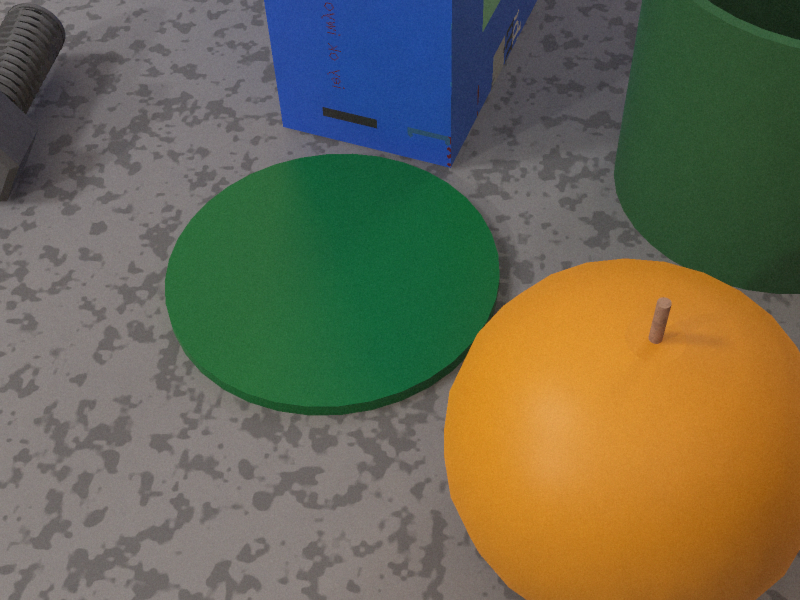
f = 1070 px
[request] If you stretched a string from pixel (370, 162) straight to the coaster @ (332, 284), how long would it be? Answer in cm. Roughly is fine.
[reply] 5
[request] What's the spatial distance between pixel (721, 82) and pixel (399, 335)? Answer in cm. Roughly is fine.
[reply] 10
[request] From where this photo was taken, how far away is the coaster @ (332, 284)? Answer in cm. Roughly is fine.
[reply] 29
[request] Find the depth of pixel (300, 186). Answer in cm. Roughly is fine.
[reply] 32
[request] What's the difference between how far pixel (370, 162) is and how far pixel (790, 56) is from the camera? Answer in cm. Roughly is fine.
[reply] 9
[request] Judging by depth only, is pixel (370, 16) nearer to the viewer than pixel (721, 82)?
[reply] Nope.
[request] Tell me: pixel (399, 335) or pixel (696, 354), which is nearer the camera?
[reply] pixel (696, 354)
